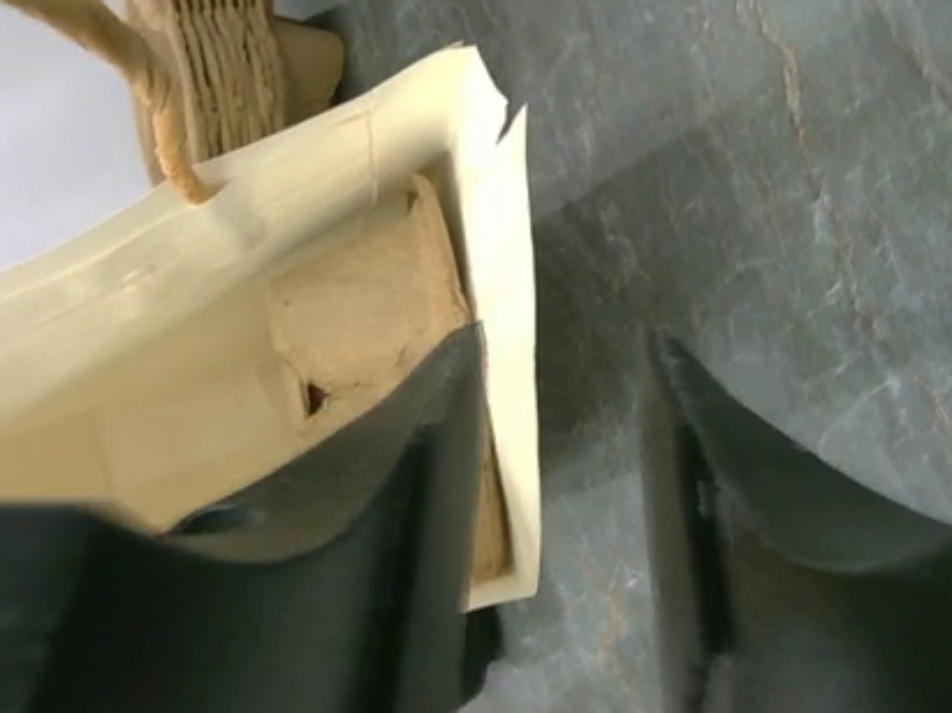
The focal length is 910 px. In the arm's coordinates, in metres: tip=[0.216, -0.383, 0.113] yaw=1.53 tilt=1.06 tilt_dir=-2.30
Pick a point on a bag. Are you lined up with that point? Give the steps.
Bag: pixel (107, 371)
Where the gripper would land if lowered straight down: (920, 235)
Offset right in the image ≈ -0.099 m
Offset up in the image ≈ -0.028 m
Image right, in the arm's axes = (cos(yaw), sin(yaw)) = (cos(1.53), sin(1.53)) = (0.041, 0.999)
Image up, in the arm's axes = (-sin(yaw), cos(yaw)) = (-0.999, 0.041)
Move = offset right · image right + offset up · image up = -0.099 · (0.041, 0.999) + (-0.028) · (-0.999, 0.041) = (0.024, -0.100) m
Target = tip + move = (0.216, -0.383) + (0.024, -0.100) = (0.240, -0.483) m
Distance to move = √(0.024² + (-0.100)²) = 0.103 m
Lined up (within 0.02 m)? 0.103 ≥ 0.02, so no
